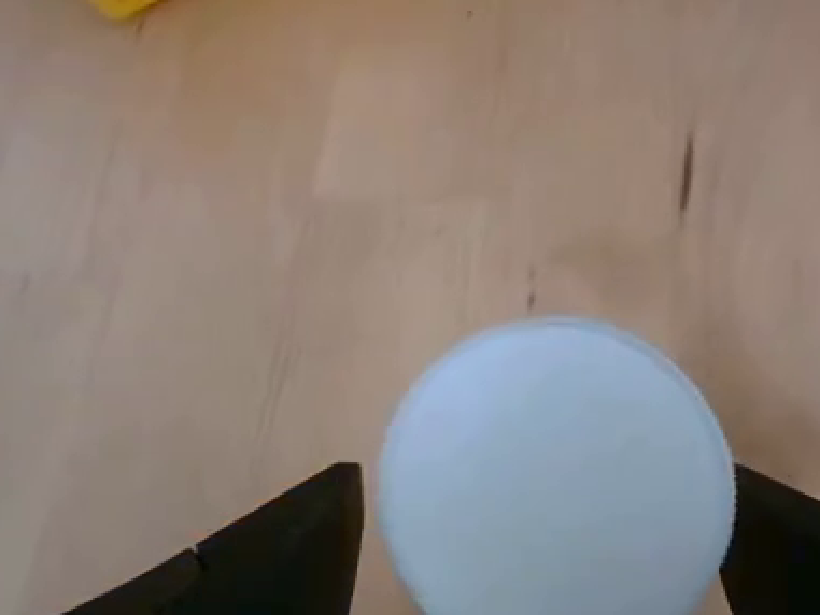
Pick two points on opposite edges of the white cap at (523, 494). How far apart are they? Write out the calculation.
Actual size: about 4.0 cm
Opposite edges: (379, 494), (732, 494)
Apparent size = 732 - 379 = 353 px
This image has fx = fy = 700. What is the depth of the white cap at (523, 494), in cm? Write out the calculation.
Distance = focal length * actual size / apparent size = 700 * 4.0 / 353 = 7.9 cm
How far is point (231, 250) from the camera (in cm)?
17.8
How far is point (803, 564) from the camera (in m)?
0.078
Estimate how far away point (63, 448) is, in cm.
16.2
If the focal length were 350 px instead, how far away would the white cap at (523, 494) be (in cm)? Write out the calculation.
Distance = focal length * actual size / apparent size = 350 * 4.0 / 353 = 4.0 cm
